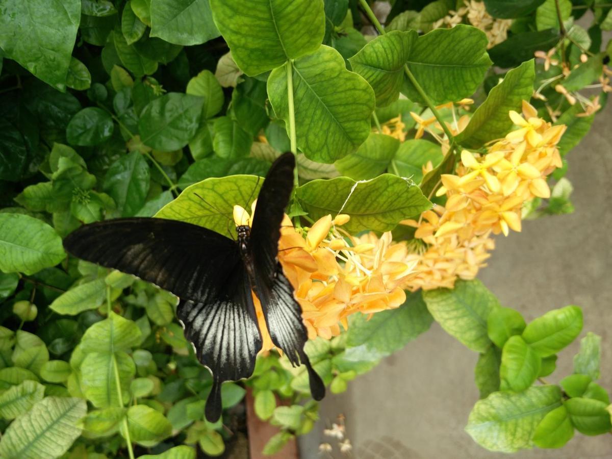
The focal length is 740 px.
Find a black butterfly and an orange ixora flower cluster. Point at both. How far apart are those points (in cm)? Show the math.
Black butterfly: at (214, 281), depth ≈ 28.0 cm
Orange ixora flower cluster: at (484, 201), depth ≈ 31.6 cm
Gap across the image ≈ 11.5 cm
Depth gap = 31.6 - 28.0 = 3.6 cm
Distance = √(gap across the image² + depth gap²) = √(11.5² + 3.6²) = 12.1 cm
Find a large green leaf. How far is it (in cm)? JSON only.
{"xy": [364, 201], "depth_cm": 27.8}
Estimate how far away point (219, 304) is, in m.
0.291
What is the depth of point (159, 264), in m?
0.264
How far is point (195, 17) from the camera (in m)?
0.305
